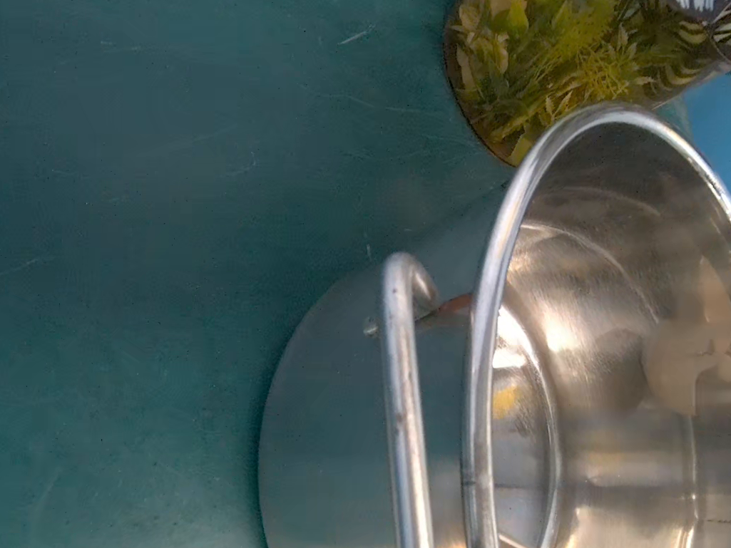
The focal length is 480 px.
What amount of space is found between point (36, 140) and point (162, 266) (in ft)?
0.215

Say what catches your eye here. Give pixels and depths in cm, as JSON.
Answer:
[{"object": "potted plant", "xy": [573, 30], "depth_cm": 30.9}]

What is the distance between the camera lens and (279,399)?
0.739 feet

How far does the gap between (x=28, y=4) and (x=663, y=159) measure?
283 mm

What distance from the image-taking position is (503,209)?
13.3 centimetres

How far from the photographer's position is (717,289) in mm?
239

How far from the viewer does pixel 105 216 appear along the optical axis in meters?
0.236

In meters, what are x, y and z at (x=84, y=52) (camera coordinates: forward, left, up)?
(0.249, 0.123, 0.091)

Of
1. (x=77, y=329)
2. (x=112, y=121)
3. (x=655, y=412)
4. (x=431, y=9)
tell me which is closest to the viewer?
(x=77, y=329)

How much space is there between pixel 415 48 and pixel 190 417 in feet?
0.910

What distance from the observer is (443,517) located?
10.3 centimetres

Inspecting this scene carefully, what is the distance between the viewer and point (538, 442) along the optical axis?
1.058 feet

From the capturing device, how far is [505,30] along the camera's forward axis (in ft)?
1.100

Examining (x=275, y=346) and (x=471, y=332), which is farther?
(x=275, y=346)

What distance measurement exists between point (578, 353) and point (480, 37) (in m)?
0.219

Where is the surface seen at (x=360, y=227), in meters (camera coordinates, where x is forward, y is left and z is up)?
(0.303, 0.001, 0.025)

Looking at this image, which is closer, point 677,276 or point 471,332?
point 471,332

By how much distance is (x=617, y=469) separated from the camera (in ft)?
0.971
